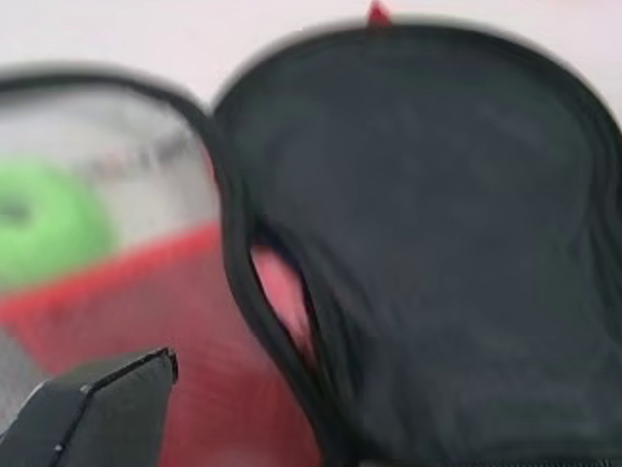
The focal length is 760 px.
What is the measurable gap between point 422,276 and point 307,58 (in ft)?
0.510

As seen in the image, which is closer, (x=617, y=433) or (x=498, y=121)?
(x=617, y=433)

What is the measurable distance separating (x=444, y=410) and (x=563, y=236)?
0.094m

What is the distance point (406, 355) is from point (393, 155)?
0.340ft

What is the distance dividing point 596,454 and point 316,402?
8.0cm

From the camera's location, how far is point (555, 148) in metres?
0.308

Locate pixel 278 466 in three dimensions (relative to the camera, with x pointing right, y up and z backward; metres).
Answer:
(-0.009, -0.064, -0.204)

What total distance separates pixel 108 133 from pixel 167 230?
7.1 cm

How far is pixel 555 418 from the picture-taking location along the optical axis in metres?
0.207

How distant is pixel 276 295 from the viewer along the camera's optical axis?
0.809 ft

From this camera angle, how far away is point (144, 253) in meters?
0.266

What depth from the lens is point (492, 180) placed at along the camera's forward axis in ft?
0.961

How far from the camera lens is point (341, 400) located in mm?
212

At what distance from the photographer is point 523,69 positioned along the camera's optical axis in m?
0.360

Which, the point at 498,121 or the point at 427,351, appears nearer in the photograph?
the point at 427,351

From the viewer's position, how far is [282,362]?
0.227 m

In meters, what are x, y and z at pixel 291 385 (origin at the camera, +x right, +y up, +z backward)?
(-0.006, -0.046, -0.223)

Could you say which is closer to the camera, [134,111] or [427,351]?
[427,351]

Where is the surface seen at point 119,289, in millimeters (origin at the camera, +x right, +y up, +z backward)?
(-62, -19, -251)

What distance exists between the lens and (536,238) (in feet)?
0.882

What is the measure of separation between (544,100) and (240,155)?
5.44 inches
